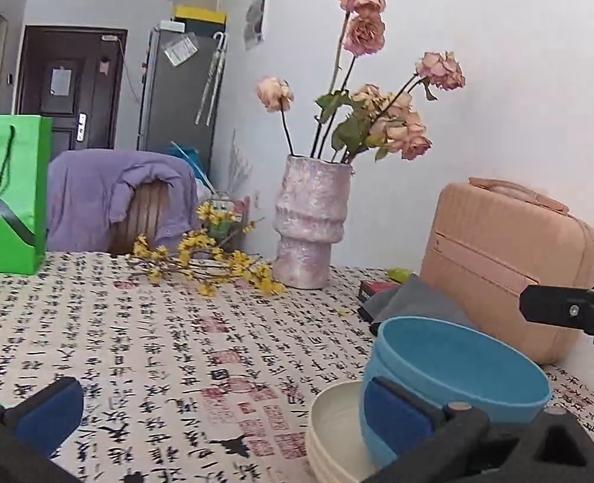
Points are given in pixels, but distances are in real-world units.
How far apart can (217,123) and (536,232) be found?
2.851 meters

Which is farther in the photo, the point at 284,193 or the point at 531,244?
the point at 284,193

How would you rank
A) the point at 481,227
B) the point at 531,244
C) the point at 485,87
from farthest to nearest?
the point at 485,87 > the point at 481,227 > the point at 531,244

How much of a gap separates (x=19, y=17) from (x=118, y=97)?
1493 millimetres

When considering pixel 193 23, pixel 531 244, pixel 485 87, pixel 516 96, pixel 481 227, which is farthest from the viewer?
pixel 193 23

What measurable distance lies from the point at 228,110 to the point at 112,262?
2.296 meters

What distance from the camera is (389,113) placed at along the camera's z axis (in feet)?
2.515

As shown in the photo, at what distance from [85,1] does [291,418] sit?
5.033 meters

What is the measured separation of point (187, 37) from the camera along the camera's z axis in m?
2.940

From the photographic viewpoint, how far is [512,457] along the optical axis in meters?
0.071

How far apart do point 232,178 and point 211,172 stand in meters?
0.541

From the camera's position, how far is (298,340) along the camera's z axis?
58.9 cm

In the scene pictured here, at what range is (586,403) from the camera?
51.5 centimetres

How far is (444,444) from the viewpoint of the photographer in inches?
3.13

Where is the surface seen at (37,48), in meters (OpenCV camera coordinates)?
(-2.727, -2.199, 3.900)

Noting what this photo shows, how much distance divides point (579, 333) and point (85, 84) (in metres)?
4.921

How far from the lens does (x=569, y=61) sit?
643 mm

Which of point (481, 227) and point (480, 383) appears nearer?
point (480, 383)

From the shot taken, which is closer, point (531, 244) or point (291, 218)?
point (531, 244)

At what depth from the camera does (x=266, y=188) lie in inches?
82.49

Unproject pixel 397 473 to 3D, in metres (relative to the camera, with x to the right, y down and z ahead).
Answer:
(0.019, 0.041, 0.070)

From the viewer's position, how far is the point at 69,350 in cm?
43.9

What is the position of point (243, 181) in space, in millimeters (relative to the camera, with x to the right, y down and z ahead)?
(-293, -335, 2449)
